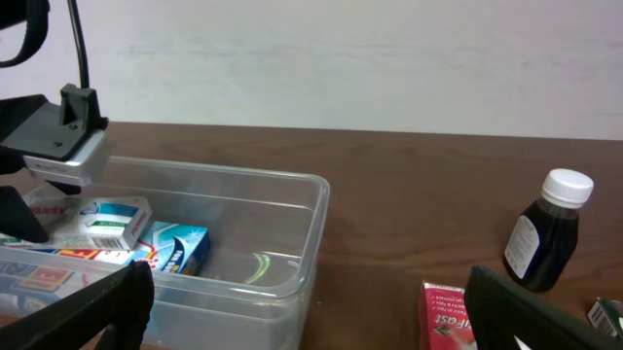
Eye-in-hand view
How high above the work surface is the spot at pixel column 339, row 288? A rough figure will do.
0 mm
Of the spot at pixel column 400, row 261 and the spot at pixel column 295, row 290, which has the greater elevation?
the spot at pixel column 295, row 290
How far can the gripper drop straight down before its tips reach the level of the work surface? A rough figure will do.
170 mm
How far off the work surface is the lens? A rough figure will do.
250 mm
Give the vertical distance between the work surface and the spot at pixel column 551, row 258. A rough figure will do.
45 mm
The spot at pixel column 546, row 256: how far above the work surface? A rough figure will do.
46 mm
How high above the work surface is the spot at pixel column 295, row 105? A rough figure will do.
47 mm
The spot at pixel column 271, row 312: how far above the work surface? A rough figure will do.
80 mm
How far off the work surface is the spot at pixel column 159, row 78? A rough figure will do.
91 mm
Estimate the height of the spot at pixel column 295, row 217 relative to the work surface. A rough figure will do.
56 mm
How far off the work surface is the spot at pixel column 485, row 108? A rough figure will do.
54 mm
